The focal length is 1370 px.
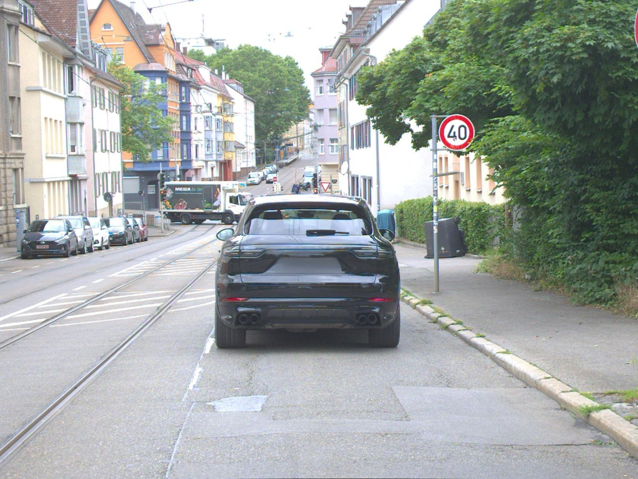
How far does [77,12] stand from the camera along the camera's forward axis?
257 feet

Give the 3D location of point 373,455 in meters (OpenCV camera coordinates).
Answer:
(0.33, 1.32, 8.41)

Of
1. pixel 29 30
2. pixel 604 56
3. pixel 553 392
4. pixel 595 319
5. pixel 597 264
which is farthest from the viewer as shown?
pixel 29 30

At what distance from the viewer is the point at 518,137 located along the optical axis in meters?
21.7

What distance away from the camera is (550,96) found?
1710 centimetres

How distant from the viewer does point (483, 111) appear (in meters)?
24.2

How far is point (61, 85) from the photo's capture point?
70572 millimetres

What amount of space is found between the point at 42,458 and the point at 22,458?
128mm

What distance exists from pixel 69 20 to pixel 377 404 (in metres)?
70.2

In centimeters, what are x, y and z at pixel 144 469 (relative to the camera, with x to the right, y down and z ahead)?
(-102, 133, 800)

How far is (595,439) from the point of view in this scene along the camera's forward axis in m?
9.28

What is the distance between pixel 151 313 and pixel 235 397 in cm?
924

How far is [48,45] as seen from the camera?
6850 cm

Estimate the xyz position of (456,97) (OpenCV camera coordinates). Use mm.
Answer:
(2345, -2401, 23303)

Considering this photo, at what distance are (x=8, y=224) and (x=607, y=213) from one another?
44.0 m

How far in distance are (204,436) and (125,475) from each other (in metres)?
1.20

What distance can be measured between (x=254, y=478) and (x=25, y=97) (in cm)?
5691

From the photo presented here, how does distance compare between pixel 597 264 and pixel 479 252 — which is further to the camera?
pixel 479 252

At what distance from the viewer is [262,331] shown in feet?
46.4

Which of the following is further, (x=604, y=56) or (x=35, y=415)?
(x=604, y=56)

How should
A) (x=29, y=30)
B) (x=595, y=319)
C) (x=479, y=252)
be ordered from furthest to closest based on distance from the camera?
(x=29, y=30)
(x=479, y=252)
(x=595, y=319)

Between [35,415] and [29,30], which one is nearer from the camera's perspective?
[35,415]

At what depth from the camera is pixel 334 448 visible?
860 cm
